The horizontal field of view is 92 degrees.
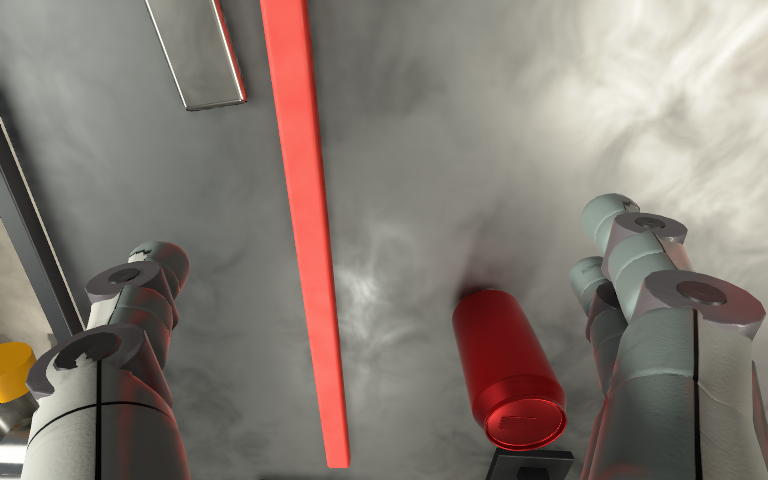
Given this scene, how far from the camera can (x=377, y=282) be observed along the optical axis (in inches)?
14.34

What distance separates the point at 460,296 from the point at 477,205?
0.323ft

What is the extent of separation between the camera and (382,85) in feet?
0.917

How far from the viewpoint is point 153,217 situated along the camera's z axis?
0.333m

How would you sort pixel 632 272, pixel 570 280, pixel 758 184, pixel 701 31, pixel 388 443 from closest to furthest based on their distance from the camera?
1. pixel 632 272
2. pixel 570 280
3. pixel 701 31
4. pixel 758 184
5. pixel 388 443

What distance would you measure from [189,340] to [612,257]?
1.387 ft

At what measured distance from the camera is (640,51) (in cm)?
26.7

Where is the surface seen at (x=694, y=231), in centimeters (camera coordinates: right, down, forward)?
(28.0, -0.8, 33.4)

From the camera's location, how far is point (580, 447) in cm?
48.3

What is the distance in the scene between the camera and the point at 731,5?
25.3 centimetres

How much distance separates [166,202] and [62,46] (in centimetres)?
12.9

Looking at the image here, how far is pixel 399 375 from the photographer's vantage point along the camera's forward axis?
42.5 cm

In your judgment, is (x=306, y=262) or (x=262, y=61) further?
(x=306, y=262)

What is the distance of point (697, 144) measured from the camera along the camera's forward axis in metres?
0.298

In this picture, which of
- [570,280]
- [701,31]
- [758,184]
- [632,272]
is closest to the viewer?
[632,272]

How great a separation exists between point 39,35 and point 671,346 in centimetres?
39.4

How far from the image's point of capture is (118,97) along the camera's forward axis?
28.6cm

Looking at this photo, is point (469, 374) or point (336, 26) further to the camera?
point (469, 374)

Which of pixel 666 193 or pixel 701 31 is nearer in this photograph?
pixel 701 31

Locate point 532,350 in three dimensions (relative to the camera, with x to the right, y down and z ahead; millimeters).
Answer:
(115, 85, 286)

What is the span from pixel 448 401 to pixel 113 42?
468 millimetres

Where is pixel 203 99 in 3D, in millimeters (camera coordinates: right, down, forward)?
(-134, -104, 274)

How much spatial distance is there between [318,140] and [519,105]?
0.515 ft
